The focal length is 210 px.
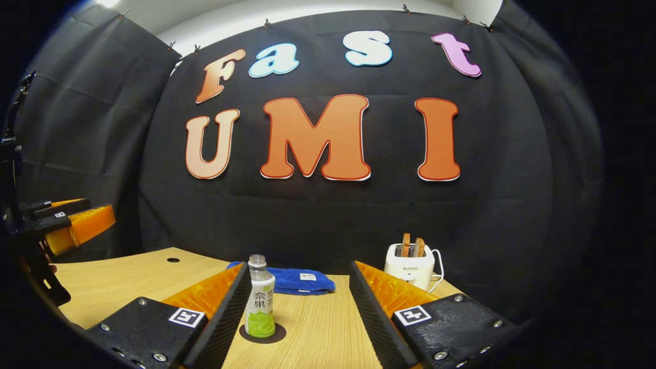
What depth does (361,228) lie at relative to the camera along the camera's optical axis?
558mm

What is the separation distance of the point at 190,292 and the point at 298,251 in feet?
1.75

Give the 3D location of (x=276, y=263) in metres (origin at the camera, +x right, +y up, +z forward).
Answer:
(-0.158, -0.290, 0.595)

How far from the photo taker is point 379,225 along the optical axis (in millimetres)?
548

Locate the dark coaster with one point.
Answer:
(277, 336)

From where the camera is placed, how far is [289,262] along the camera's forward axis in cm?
58.9

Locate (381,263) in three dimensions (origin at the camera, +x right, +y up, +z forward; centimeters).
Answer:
(16.4, -26.2, 54.8)

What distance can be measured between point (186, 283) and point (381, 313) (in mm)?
598

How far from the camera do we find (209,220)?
64.7cm

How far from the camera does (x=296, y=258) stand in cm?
58.6

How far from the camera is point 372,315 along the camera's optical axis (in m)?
0.08

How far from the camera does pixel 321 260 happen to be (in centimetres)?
57.6

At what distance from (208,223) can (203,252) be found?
0.487 ft

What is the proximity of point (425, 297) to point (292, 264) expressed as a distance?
0.57m

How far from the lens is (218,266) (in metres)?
0.58
